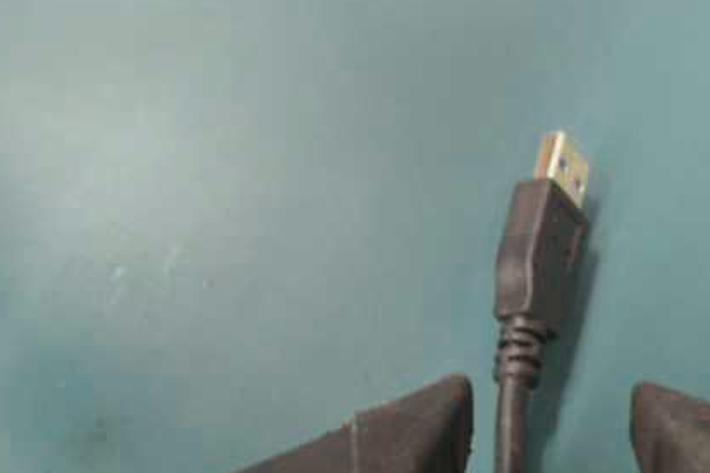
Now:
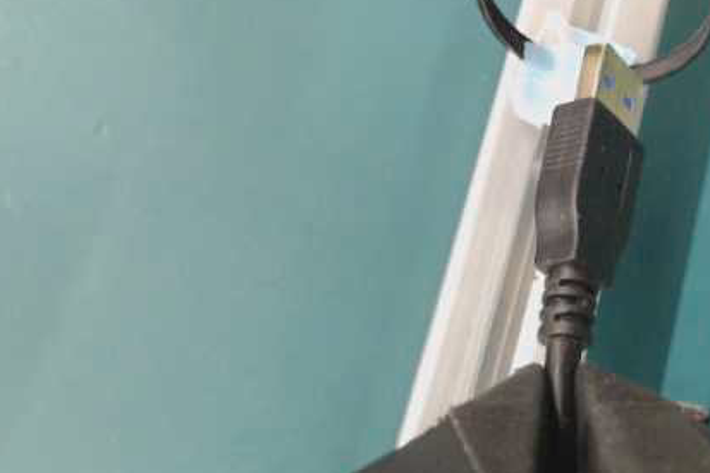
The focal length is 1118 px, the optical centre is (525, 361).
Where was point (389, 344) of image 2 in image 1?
out of view
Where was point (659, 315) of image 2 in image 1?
out of view
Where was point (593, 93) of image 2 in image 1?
moved
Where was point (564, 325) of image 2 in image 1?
moved
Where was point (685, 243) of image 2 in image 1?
out of view
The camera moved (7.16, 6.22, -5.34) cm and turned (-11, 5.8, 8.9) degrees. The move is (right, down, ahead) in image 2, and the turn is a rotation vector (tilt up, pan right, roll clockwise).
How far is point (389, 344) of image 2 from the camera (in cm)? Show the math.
Match in image 1: out of view, so can't triangulate
Depth by eye ≈ 22.9 cm
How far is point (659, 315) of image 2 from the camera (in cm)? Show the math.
Match in image 1: out of view, so can't triangulate
Depth by eye ≈ 24.1 cm
